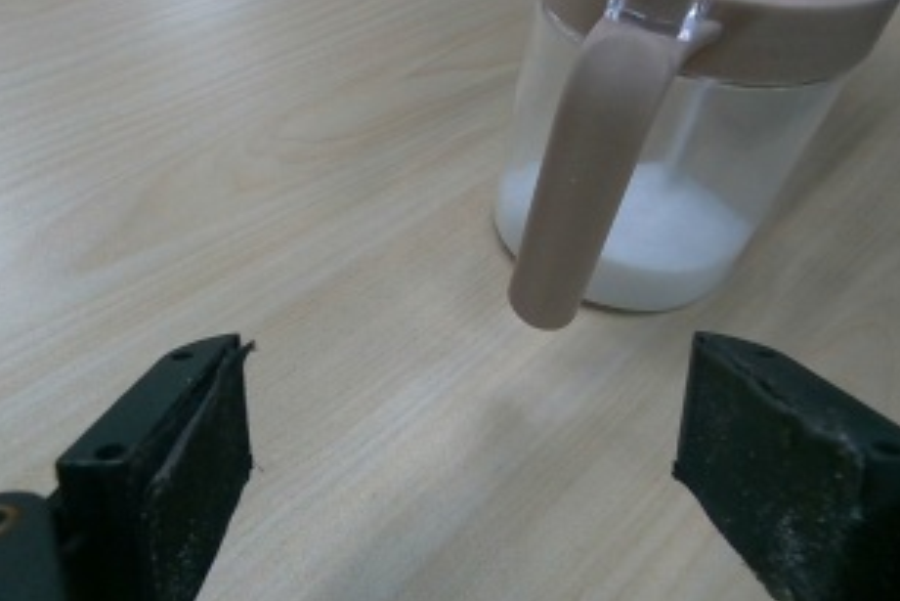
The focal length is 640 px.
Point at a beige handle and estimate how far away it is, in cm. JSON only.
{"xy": [628, 60], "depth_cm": 11.4}
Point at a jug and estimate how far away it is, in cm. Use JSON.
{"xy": [725, 42], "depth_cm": 12.4}
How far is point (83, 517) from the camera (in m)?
0.066
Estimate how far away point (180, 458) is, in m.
0.074
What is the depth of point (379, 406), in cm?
16.7
